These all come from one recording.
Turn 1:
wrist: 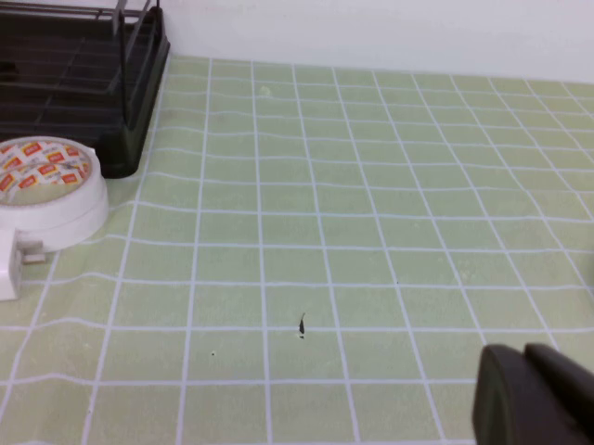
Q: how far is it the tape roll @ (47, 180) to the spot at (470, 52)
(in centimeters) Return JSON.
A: {"value_cm": 54.1}
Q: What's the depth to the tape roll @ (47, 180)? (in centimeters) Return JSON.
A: {"value_cm": 45.9}
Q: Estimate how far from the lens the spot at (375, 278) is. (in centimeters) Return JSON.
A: {"value_cm": 43.1}
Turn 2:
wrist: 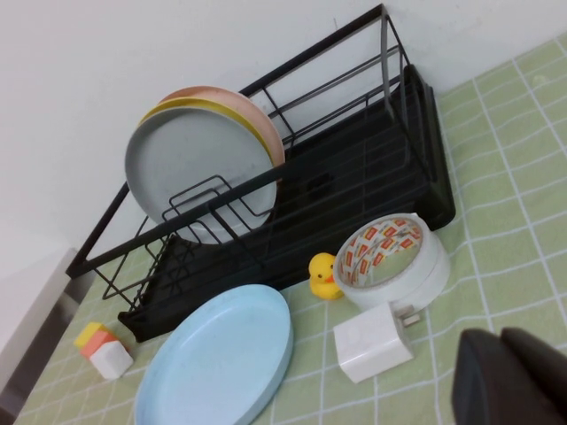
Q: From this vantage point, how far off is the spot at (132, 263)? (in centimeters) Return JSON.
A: {"value_cm": 81.1}
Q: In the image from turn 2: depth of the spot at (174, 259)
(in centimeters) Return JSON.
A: {"value_cm": 72.4}
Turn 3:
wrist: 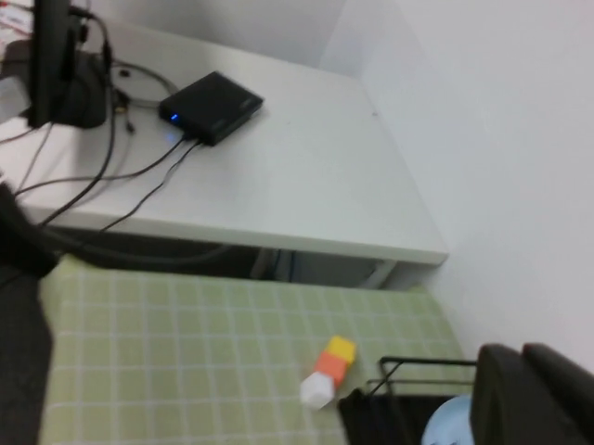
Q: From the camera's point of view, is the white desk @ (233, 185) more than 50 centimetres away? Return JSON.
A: {"value": true}
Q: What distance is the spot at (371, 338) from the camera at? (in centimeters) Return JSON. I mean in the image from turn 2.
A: {"value_cm": 41.6}
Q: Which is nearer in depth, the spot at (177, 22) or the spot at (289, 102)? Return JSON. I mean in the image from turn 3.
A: {"value": "spot at (289, 102)"}
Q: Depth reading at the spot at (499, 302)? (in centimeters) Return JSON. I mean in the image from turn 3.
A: {"value_cm": 88.6}
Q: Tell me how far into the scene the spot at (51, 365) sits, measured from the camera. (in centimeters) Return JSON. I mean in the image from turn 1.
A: {"value_cm": 33.7}
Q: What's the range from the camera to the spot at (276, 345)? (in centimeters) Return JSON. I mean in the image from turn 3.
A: {"value_cm": 76.7}
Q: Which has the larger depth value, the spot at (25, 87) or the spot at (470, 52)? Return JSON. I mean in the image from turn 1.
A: {"value": "spot at (470, 52)"}
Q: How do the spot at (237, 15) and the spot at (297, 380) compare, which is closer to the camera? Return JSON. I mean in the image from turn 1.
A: {"value": "spot at (297, 380)"}
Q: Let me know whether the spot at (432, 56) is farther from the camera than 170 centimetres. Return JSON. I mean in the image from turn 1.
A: {"value": false}
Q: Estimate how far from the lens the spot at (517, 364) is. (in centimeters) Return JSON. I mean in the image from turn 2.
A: {"value_cm": 9.7}
